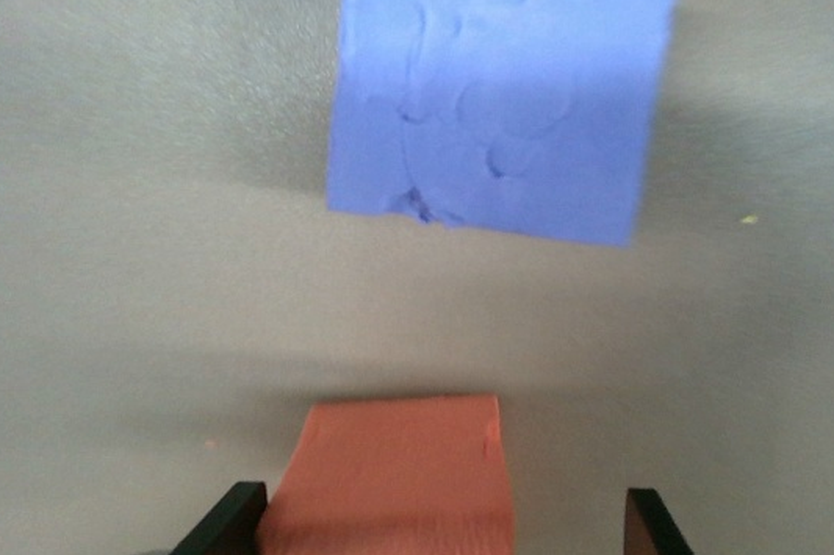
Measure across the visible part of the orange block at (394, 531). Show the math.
Actual size ≈ 5.8 cm
Edges: (260, 536), (512, 527)
Size in the image = sqrt((512 - 260)^2 + (536 - 527)^2) = 252 px
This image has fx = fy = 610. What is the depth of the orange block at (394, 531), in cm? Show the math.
Distance from the camera = focal length * actual size / size in the image = 610 * 5.8 / 252 = 14.0 cm
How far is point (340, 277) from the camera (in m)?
0.184
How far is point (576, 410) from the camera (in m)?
0.200
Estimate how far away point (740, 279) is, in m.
0.189
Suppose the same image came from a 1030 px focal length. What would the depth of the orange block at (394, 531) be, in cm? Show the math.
Distance from the camera = focal length * actual size / size in the image = 1030 * 5.8 / 252 = 23.7 cm
